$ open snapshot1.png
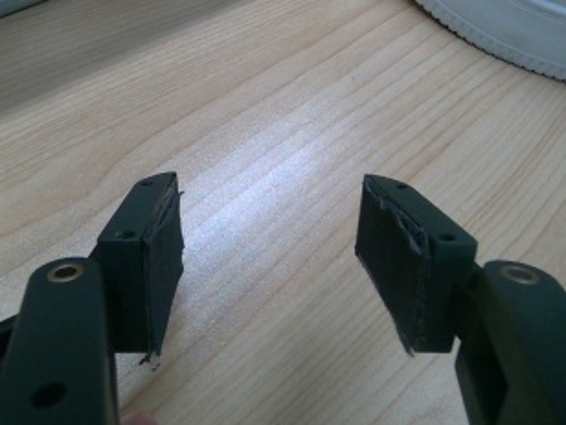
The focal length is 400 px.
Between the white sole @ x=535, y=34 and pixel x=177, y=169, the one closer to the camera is pixel x=177, y=169.
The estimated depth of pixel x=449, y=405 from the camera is 12.8 cm.
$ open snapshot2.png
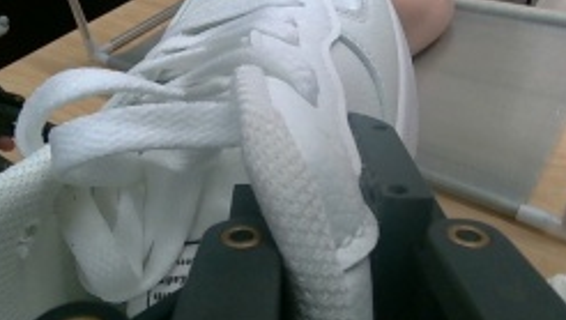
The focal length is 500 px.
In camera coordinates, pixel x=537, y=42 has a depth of 44.5 cm.
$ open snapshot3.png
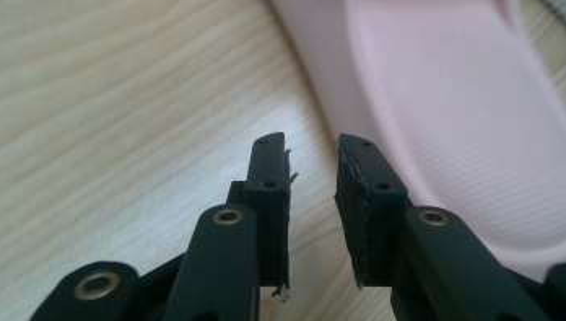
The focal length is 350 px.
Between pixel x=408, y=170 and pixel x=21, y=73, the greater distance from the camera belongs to pixel x=21, y=73.
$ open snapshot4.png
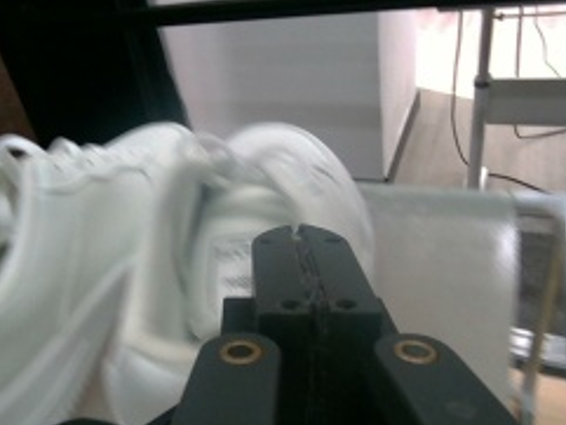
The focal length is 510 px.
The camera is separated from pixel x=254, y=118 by 182.2 cm.
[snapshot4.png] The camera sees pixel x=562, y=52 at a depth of 176.6 cm.
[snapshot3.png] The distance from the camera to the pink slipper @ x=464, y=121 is 12.0 cm.
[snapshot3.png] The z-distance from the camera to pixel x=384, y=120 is 11.7 cm.
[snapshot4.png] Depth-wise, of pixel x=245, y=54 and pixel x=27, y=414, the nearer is pixel x=27, y=414.
